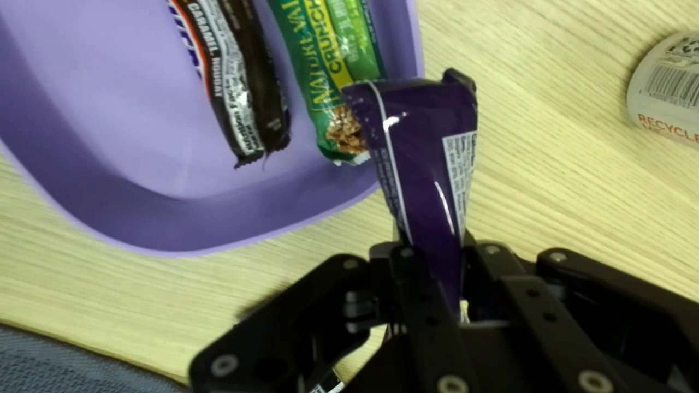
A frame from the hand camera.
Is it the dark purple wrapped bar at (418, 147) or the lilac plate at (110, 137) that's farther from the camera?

the lilac plate

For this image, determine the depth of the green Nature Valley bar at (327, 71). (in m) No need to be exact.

roughly 0.17 m

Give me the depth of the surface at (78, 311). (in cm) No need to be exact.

roughly 24 cm

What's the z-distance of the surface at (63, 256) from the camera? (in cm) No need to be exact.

roughly 23 cm

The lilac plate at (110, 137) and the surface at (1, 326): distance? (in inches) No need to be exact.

roughly 6 in

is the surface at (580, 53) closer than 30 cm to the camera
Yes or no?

yes

